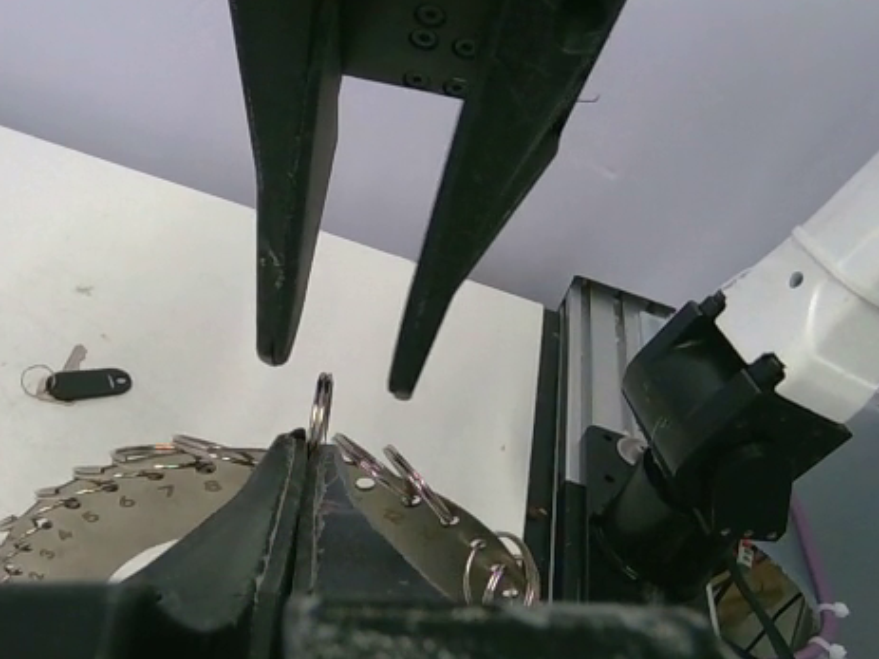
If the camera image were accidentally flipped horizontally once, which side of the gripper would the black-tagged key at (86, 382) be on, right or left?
right

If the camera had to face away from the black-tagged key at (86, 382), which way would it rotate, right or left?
right

